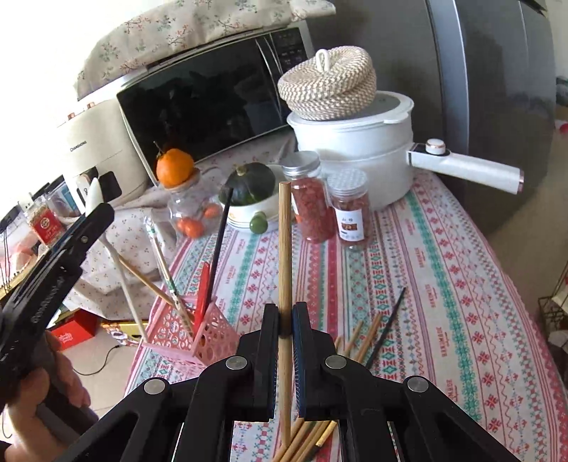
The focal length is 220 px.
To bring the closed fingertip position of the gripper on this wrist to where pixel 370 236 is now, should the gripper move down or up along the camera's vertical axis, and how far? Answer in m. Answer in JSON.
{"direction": "up", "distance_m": 0.041}

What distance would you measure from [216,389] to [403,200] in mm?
496

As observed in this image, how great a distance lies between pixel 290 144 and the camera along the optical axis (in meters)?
0.69

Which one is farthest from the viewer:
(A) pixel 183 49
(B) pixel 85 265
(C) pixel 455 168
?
(B) pixel 85 265

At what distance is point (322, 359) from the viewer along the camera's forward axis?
83 millimetres

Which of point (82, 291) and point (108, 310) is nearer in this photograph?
point (82, 291)

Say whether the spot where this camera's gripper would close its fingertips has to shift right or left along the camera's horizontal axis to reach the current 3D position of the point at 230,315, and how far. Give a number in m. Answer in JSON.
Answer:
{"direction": "left", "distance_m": 0.085}

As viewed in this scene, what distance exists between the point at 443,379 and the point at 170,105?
68.4cm

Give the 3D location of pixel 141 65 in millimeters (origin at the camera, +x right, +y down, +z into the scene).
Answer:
(-296, -357, 389)

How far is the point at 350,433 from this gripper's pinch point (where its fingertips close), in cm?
8.1

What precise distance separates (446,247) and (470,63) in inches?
14.90

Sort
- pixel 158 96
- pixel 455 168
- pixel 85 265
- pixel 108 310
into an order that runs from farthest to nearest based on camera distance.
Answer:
pixel 108 310, pixel 85 265, pixel 158 96, pixel 455 168

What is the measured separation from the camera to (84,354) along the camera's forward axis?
758 millimetres

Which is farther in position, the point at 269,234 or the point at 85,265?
the point at 85,265

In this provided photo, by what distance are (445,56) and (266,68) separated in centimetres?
40.7

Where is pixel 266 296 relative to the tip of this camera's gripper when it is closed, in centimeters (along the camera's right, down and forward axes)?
(-2.9, 5.1, 26.5)

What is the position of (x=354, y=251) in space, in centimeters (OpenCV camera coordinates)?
(11.2, 2.1, 41.6)

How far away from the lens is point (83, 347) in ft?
2.58

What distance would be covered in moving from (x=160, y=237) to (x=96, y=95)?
1.521ft

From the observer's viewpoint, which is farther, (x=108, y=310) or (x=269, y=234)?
(x=108, y=310)

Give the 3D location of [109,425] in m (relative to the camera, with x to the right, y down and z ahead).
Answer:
(-0.046, 0.049, 0.044)

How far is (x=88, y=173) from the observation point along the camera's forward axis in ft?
1.68

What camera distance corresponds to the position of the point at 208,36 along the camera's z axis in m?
0.42

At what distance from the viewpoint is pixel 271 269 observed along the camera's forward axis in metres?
0.43

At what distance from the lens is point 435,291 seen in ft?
1.03

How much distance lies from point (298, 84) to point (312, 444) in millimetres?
468

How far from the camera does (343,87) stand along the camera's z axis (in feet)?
1.08
